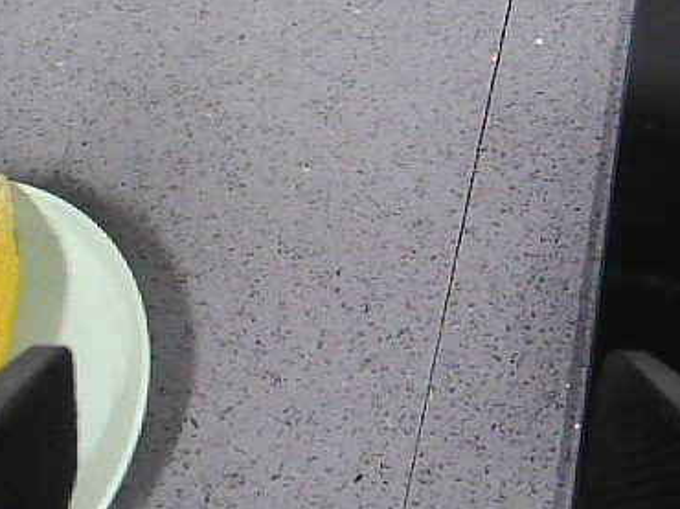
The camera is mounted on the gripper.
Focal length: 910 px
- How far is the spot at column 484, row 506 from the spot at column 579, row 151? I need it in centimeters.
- 17 centimeters
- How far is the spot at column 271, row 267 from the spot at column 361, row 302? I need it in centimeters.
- 4 centimeters
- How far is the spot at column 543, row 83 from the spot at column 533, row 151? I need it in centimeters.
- 4 centimeters
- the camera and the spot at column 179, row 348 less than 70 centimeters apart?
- Yes
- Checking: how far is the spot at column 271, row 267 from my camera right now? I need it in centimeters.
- 40 centimeters
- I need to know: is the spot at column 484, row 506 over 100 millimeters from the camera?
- Yes
